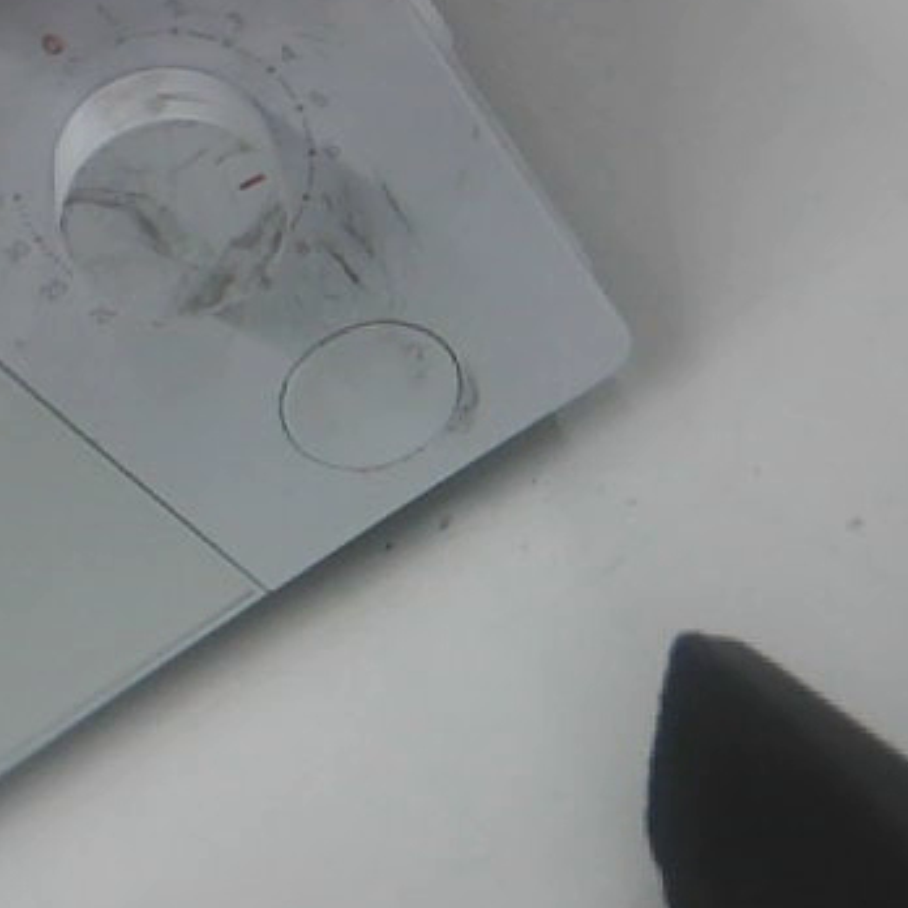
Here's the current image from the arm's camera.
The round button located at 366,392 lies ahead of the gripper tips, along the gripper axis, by 13.1 centimetres.
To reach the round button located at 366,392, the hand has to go right.
